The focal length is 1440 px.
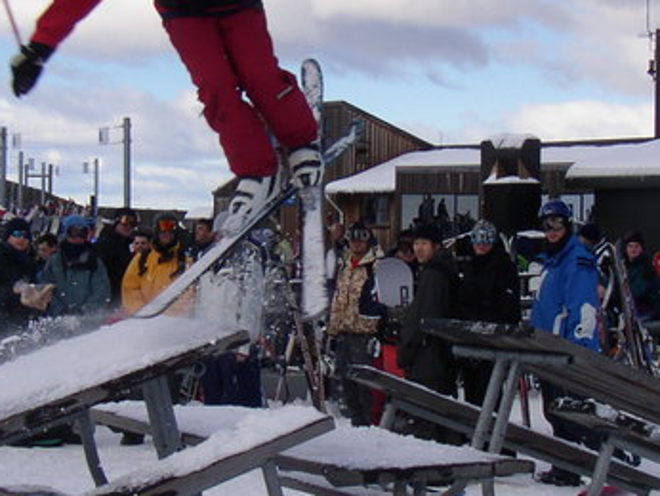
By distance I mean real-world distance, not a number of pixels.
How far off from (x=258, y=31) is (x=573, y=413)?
6.30ft

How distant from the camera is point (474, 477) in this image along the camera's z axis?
4327mm

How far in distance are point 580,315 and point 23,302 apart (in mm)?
4261

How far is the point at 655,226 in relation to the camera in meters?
26.0

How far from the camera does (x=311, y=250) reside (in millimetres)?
6206

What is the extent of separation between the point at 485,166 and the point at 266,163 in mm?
11694

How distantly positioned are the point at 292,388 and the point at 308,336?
156 cm

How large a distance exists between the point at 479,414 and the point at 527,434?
8.4 inches

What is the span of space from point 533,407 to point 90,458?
9093 millimetres

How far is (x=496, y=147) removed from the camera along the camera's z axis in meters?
15.7

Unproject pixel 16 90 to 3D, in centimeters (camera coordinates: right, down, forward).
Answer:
(-115, -58, 529)

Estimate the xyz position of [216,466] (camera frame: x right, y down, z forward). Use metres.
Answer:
(-0.30, 0.57, 3.76)

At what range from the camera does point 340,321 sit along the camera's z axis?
11.7 meters

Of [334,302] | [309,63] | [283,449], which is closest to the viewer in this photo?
[283,449]

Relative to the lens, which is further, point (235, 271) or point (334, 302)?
point (334, 302)

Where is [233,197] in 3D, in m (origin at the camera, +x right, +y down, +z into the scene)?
(-0.42, -0.22, 6.26)

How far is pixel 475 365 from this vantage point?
9.33m

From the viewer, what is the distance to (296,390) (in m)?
12.7

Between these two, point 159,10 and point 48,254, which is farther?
point 48,254

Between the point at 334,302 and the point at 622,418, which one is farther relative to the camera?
the point at 334,302

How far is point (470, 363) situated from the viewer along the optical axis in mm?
9403

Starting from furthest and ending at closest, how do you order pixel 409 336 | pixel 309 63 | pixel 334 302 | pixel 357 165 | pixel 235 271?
pixel 357 165
pixel 334 302
pixel 409 336
pixel 235 271
pixel 309 63

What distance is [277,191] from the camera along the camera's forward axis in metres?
6.16
